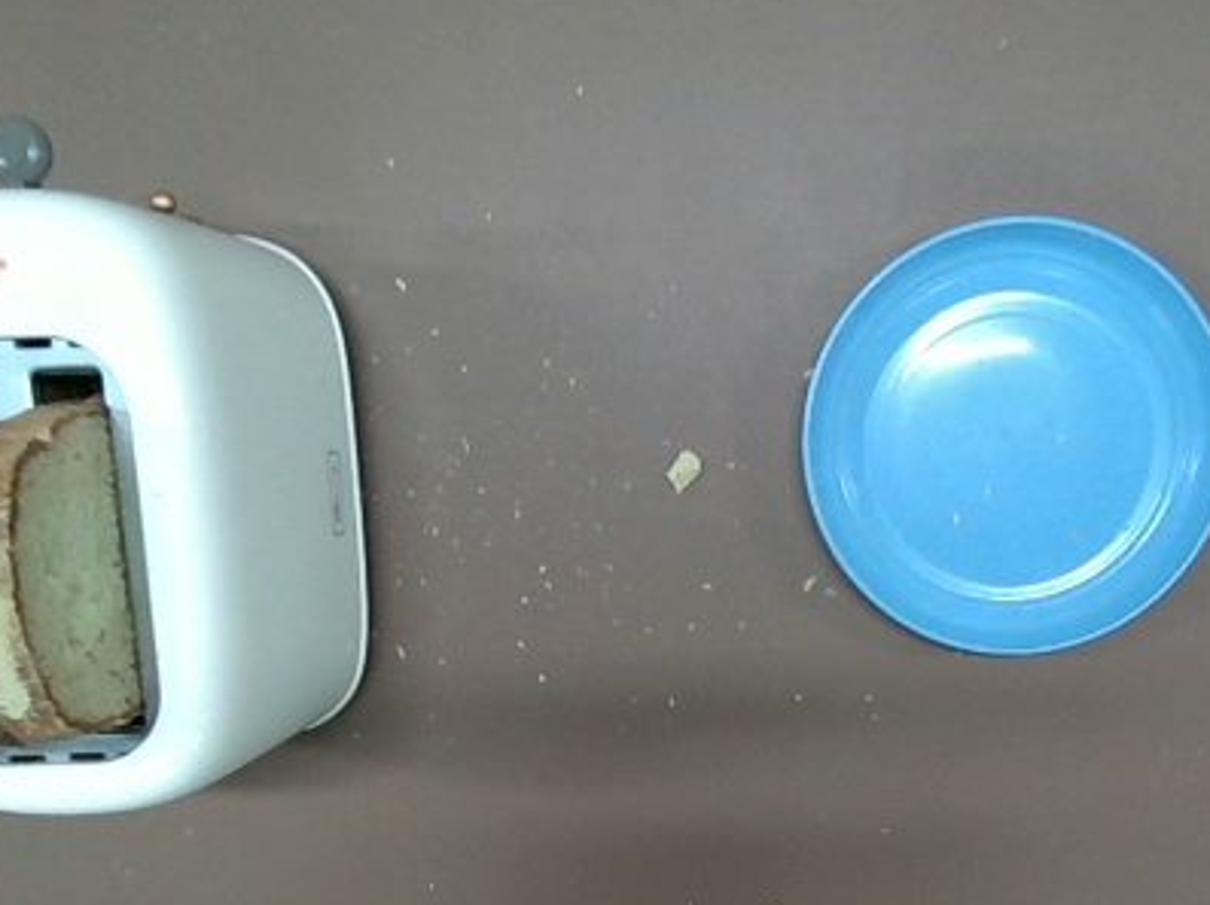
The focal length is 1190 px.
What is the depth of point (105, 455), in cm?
40.9
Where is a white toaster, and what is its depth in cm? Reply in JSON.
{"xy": [242, 495], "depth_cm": 43.5}
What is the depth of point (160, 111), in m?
0.538
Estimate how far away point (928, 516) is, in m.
0.559
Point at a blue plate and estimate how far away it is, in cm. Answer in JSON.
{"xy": [1019, 434], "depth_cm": 55.2}
